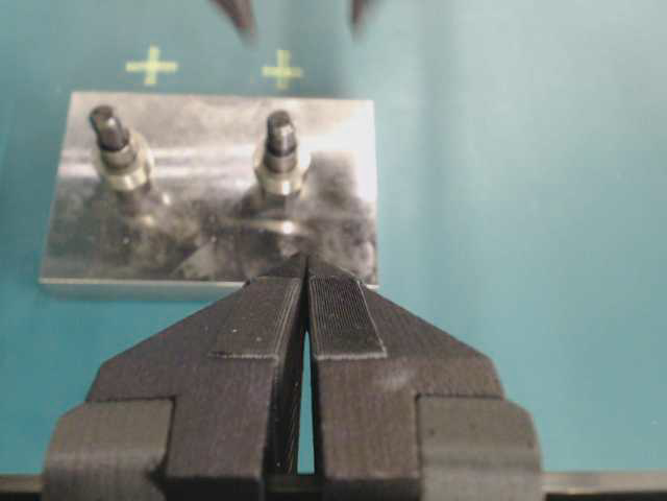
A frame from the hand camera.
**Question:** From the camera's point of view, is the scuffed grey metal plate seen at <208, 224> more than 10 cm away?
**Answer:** yes

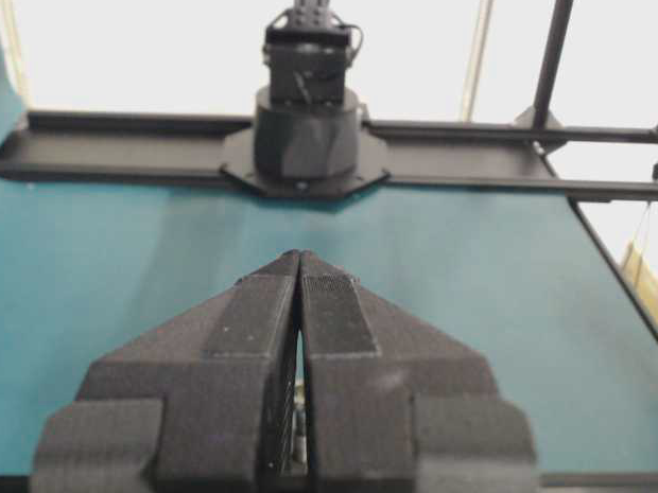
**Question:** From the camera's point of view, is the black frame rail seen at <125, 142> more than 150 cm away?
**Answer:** no

